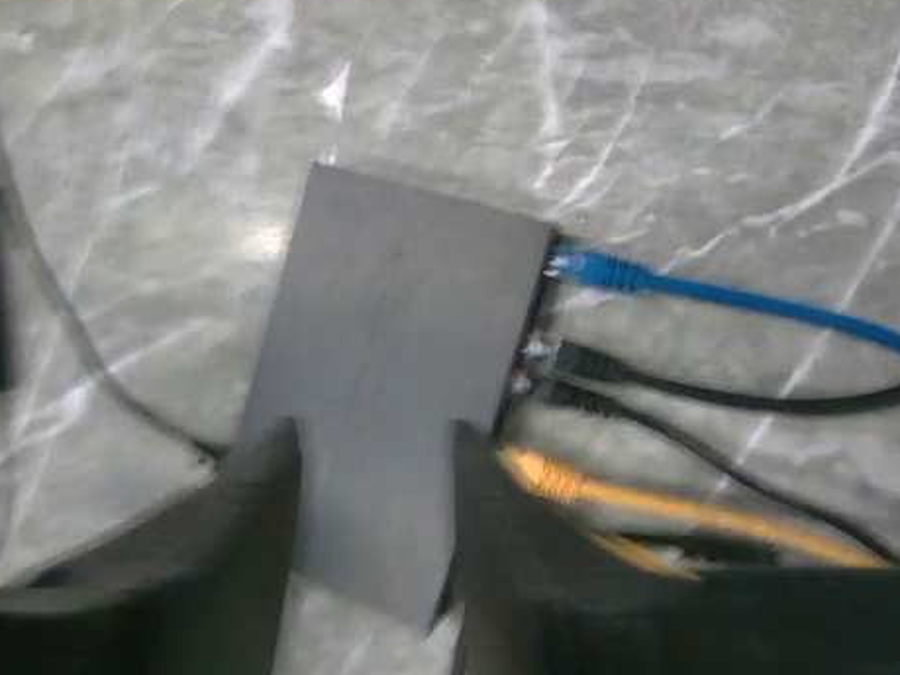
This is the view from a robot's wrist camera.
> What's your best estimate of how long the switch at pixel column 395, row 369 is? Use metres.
about 0.154 meters
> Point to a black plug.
column 565, row 369
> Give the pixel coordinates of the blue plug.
column 593, row 269
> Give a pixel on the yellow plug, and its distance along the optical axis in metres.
column 544, row 469, 0.278 meters
